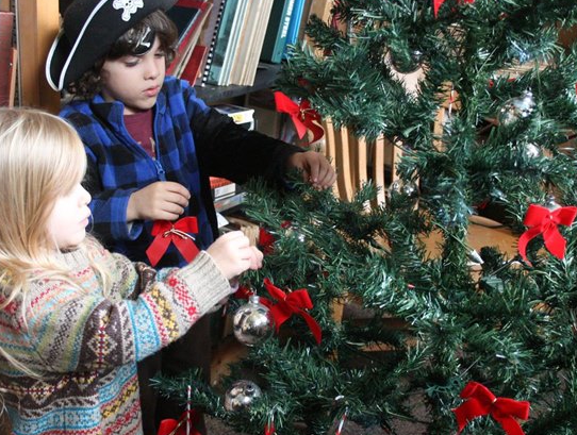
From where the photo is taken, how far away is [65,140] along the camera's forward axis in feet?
3.02

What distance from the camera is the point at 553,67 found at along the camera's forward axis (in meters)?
0.86

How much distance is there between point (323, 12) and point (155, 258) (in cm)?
96

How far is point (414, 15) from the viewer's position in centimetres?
84

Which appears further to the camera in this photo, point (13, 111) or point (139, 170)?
point (139, 170)

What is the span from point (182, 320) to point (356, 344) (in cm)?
27

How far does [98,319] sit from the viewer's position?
2.91ft

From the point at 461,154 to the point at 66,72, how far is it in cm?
66

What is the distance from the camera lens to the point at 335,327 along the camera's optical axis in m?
1.03

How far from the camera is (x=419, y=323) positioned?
2.84ft

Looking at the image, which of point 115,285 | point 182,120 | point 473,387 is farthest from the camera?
point 182,120

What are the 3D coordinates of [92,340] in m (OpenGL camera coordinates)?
(-0.25, -0.16, -0.88)

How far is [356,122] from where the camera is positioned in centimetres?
85

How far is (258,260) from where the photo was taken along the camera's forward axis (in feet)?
3.26

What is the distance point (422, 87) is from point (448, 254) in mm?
231

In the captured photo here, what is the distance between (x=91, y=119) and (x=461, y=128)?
2.13 ft

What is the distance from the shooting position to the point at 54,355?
2.93 feet

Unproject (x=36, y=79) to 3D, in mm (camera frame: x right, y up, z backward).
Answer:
(-438, 241, -1211)

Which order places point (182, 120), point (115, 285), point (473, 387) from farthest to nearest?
point (182, 120) > point (115, 285) > point (473, 387)

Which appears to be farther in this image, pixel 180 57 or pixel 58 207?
pixel 180 57

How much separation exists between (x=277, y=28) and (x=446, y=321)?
118 cm

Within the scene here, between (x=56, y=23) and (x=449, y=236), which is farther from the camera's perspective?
(x=56, y=23)

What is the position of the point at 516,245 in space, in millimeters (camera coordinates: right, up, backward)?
(302, -37, -934)
